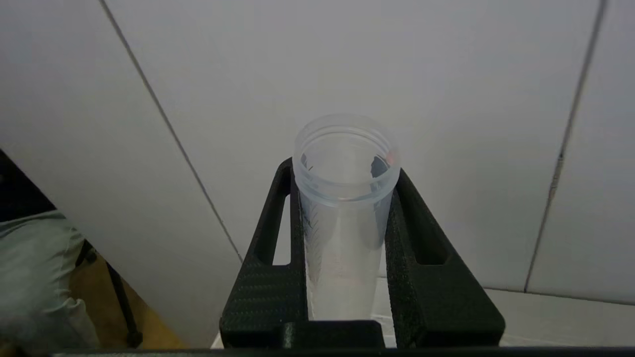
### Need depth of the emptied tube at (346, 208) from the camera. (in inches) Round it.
Approximately 4 in

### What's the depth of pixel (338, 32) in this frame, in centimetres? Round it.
Approximately 27 cm

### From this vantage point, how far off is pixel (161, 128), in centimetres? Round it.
Approximately 41 cm

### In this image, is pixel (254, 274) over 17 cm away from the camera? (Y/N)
N

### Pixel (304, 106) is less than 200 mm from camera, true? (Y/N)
N

